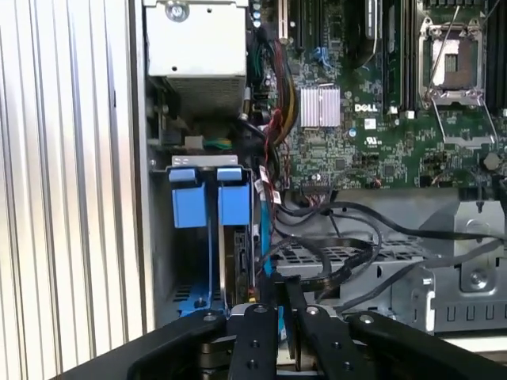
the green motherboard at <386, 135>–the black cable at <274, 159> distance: 0.152 m
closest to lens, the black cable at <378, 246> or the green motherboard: The black cable
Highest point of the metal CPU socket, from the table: 0.023 m
